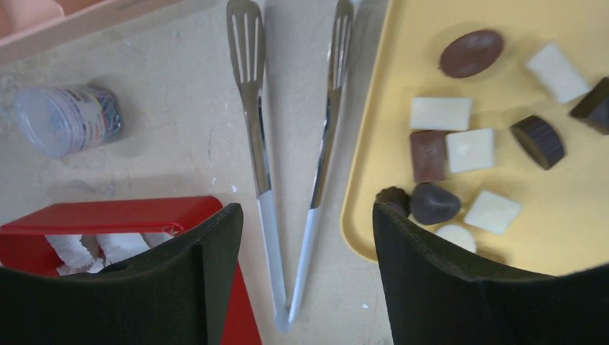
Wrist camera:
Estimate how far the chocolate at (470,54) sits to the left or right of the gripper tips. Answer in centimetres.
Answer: 9.7 cm to the right
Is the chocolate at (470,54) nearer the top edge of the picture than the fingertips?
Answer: yes
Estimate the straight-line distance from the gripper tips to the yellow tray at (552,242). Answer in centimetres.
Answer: ~19.4 cm
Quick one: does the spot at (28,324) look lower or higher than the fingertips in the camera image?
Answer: lower
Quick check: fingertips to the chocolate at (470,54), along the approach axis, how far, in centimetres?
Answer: ~9.0 cm
